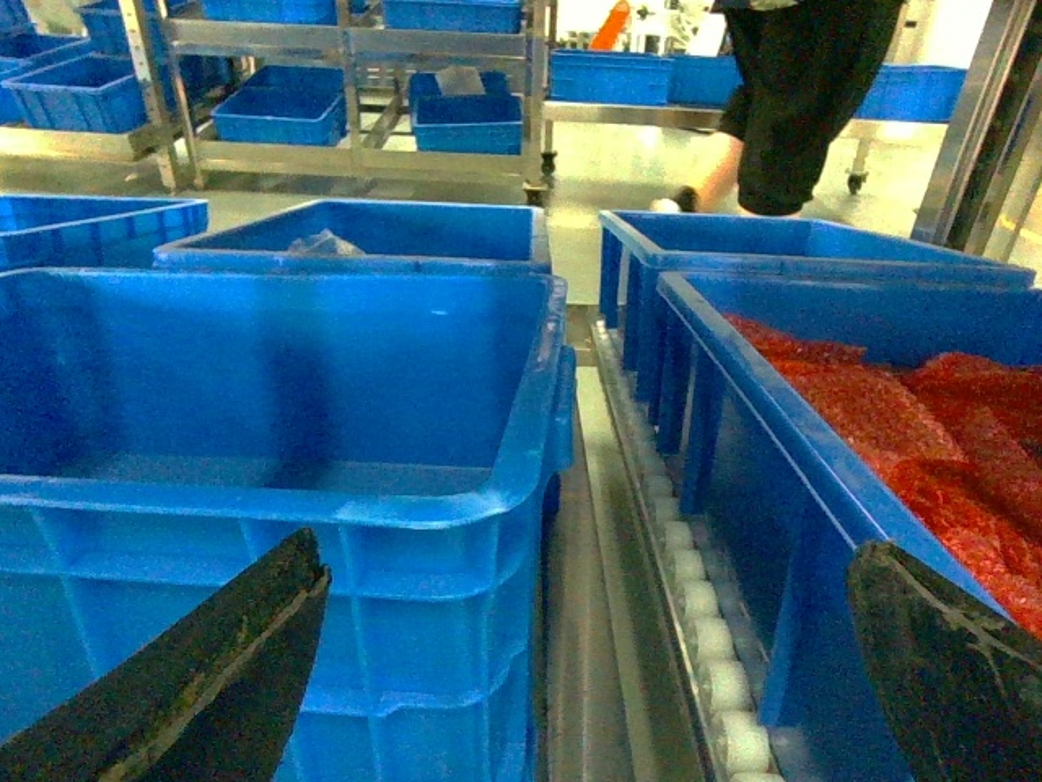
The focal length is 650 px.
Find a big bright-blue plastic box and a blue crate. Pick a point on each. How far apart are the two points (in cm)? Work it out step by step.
Big bright-blue plastic box: pixel (779, 497), depth: about 31.5 cm
Blue crate: pixel (420, 232), depth: about 98.0 cm
Offset across the image: about 41.9 cm
Depth offset = 98.0 - 31.5 = 66.5 cm
Distance = sqrt(offset across the image^2 + depth offset^2) = sqrt(41.9^2 + 66.5^2) = 78.6 cm
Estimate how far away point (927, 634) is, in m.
0.082
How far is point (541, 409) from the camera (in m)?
0.248
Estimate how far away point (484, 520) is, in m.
0.185
